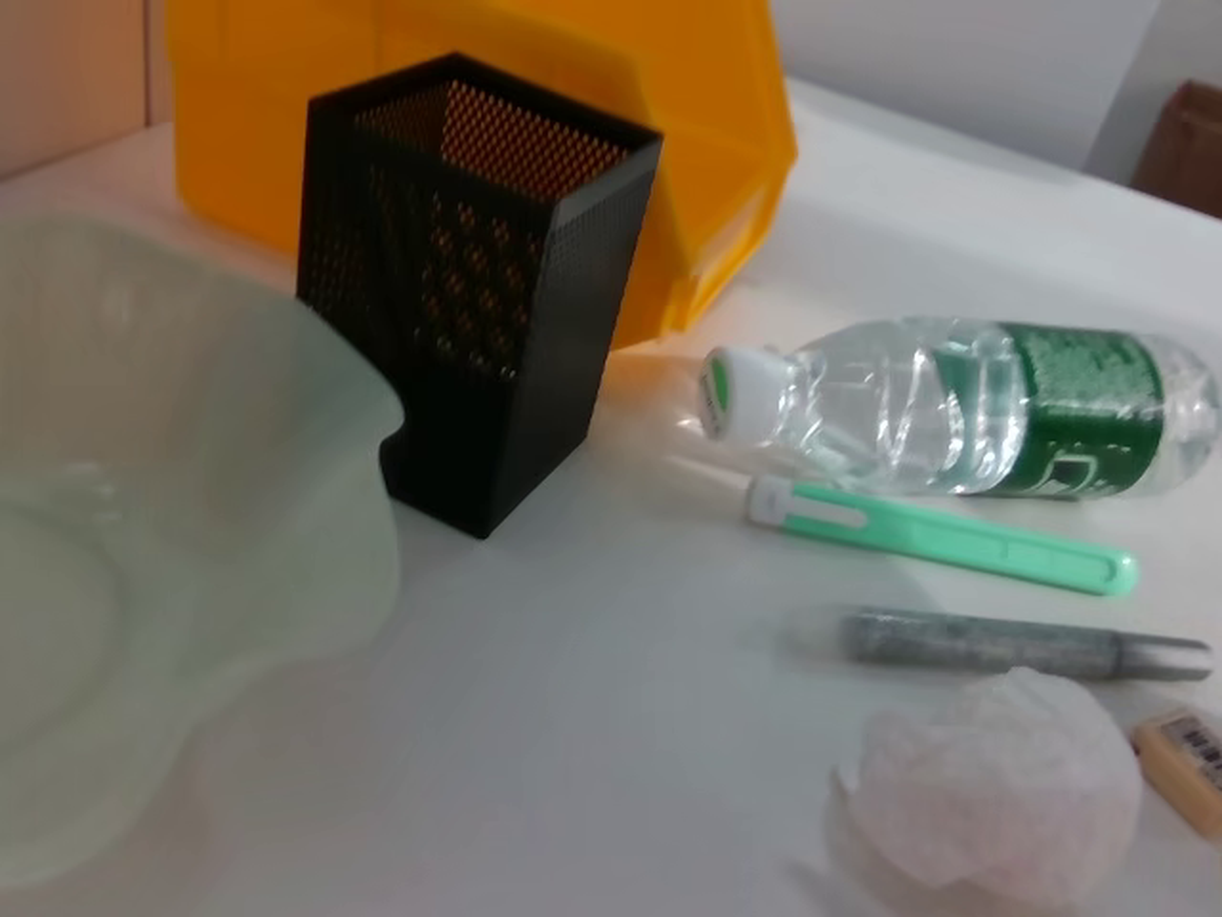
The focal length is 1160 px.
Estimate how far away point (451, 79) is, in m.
0.343
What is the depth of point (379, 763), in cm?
26.5
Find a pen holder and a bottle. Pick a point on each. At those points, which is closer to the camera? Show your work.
Pen holder: pixel (472, 211), depth ≈ 28.0 cm
Bottle: pixel (909, 405), depth ≈ 36.8 cm
Compare the depths: 28.0 < 36.8
Closer to the camera: pen holder
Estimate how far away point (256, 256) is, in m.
0.439
